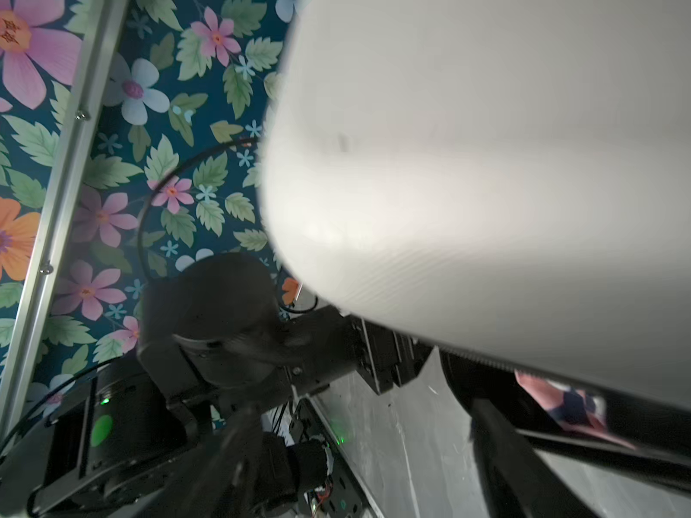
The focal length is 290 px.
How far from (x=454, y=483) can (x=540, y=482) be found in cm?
34.7

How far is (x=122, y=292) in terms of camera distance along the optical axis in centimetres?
54.3

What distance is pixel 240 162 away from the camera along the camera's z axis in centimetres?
56.3

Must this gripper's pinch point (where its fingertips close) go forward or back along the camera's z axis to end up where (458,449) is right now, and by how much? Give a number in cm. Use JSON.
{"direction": "forward", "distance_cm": 23.9}

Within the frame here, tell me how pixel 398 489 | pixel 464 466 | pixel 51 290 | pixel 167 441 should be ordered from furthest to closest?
pixel 51 290 → pixel 398 489 → pixel 464 466 → pixel 167 441

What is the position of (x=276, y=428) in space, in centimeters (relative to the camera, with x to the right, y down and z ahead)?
(-13.8, 32.4, 60.9)

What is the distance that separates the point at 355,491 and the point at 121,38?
0.689 m

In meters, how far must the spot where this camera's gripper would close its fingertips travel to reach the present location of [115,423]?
0.191

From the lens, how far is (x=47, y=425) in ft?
0.711

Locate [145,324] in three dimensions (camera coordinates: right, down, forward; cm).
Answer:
(-11.0, 3.4, 16.8)

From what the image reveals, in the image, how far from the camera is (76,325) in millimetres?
524

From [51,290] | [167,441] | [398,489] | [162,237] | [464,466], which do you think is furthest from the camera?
[162,237]

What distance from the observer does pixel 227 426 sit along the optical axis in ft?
0.268

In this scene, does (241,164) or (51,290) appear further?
(241,164)

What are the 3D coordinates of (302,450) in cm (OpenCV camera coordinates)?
(-6.5, 28.2, 46.9)

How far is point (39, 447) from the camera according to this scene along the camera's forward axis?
0.686ft

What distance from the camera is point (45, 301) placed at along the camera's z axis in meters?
0.436

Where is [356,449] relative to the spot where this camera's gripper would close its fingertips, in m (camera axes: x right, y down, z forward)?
(0.013, 0.225, 0.356)

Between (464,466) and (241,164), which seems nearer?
(464,466)

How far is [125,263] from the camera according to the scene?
0.528 m

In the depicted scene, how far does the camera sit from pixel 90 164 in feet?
1.479

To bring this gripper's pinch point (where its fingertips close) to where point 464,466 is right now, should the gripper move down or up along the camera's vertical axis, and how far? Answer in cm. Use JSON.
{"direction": "down", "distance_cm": 17.1}

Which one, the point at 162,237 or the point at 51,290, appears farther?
the point at 162,237

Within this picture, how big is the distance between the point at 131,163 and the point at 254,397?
45.4cm

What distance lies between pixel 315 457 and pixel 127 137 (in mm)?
550

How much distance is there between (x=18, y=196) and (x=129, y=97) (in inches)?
7.42

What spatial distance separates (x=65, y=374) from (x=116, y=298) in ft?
0.491
